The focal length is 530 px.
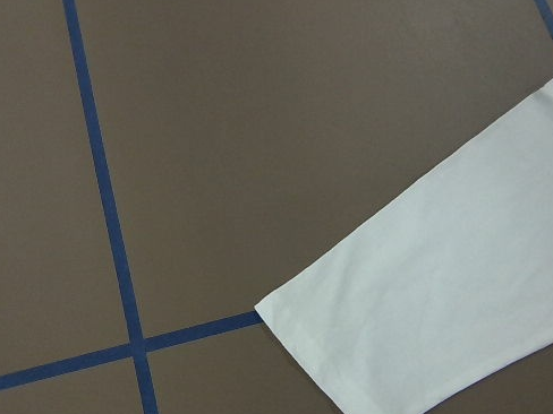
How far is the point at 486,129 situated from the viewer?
44.0cm

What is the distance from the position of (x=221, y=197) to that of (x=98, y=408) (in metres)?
0.179

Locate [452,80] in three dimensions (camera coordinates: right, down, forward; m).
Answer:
(0.146, -0.105, 0.453)

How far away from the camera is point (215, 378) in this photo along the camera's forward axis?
36.9cm

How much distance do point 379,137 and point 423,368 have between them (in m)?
0.181

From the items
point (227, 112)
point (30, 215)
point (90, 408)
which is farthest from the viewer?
point (227, 112)

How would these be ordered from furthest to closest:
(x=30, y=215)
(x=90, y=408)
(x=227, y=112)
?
1. (x=227, y=112)
2. (x=30, y=215)
3. (x=90, y=408)

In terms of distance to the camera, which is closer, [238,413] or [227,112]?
[238,413]

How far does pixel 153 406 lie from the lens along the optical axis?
0.360m

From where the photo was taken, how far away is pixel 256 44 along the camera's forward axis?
45.2cm

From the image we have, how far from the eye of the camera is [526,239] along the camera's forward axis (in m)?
0.414

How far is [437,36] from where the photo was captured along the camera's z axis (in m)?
0.465

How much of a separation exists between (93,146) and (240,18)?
167 mm

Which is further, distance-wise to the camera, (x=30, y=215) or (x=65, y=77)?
(x=65, y=77)

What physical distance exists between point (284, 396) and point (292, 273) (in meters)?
0.089

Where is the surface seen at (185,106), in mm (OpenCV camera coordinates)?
(-75, -82, 431)

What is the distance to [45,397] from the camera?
1.172ft

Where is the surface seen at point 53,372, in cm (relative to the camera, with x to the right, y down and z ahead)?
(-15.9, 11.8, 36.3)

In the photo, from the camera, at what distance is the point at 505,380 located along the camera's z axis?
382 mm

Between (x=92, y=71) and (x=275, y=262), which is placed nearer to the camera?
(x=275, y=262)

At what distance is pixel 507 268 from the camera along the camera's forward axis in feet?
1.333

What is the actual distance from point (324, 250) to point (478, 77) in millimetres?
200

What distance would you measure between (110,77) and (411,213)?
268 millimetres
